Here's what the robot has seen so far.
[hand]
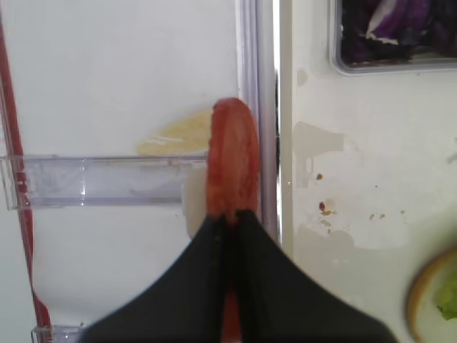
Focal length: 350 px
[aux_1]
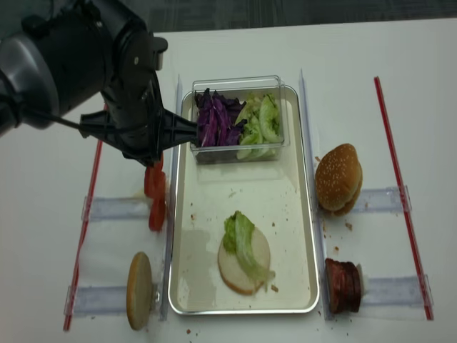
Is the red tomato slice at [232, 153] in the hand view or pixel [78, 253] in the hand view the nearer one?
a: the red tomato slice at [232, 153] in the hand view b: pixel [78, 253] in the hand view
a
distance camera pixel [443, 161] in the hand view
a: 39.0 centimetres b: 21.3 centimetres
b
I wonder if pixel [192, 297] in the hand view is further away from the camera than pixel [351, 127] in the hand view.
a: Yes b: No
b
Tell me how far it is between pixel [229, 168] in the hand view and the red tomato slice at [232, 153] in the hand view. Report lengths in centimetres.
0.6 centimetres
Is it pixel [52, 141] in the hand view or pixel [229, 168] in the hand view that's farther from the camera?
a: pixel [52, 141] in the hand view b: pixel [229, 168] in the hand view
a
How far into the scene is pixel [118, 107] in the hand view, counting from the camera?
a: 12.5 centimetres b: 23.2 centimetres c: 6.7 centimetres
b
